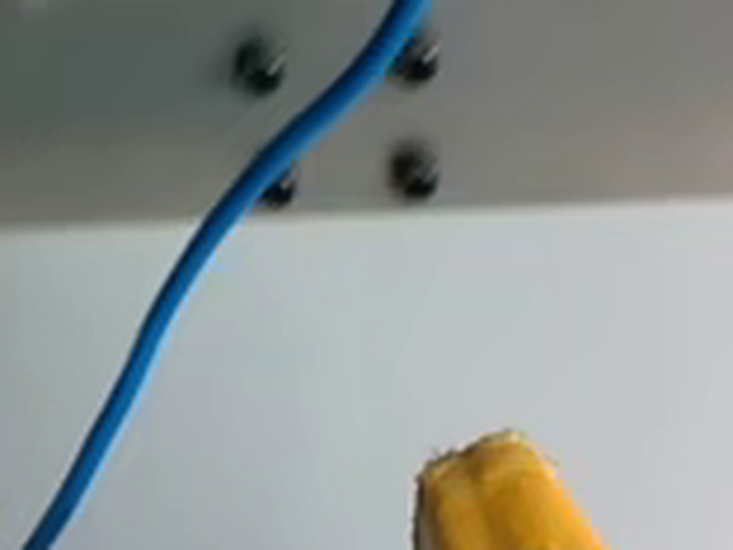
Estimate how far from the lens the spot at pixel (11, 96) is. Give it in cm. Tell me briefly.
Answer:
The camera sees the spot at pixel (11, 96) at a depth of 28.1 cm.
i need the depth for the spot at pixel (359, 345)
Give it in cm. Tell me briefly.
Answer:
The spot at pixel (359, 345) has a depth from the camera of 89.4 cm.
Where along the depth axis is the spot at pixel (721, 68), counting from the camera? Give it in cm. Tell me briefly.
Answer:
The distance between the lens and the spot at pixel (721, 68) is 28.3 cm.
